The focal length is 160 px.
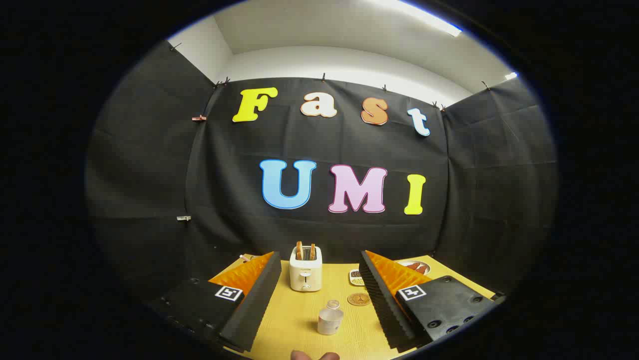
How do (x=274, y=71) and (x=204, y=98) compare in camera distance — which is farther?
(x=274, y=71)

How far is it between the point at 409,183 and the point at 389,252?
53.1 centimetres

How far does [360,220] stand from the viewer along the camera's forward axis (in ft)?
2.966

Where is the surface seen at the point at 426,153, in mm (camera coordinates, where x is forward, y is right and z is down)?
(1005, 736, -279)

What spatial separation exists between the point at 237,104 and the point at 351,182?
0.963 m

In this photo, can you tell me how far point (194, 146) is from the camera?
0.793 metres

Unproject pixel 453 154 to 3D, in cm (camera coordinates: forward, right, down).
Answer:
(100.1, 103.8, -29.6)

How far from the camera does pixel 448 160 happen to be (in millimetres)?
1036

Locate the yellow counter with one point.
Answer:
(294, 319)

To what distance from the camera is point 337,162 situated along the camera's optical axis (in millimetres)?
914

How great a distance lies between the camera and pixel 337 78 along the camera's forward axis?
100.5cm

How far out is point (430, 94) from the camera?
1123mm

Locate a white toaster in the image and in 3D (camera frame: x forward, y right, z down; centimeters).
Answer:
(306, 270), at (51.0, -6.6, 34.0)

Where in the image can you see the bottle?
(330, 318)

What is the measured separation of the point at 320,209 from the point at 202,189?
0.742 meters

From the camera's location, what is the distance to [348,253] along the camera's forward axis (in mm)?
887

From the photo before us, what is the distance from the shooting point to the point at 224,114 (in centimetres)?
84.7

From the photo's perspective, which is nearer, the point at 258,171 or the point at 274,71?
the point at 258,171

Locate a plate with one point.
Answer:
(415, 267)

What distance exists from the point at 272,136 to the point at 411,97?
1.184 metres
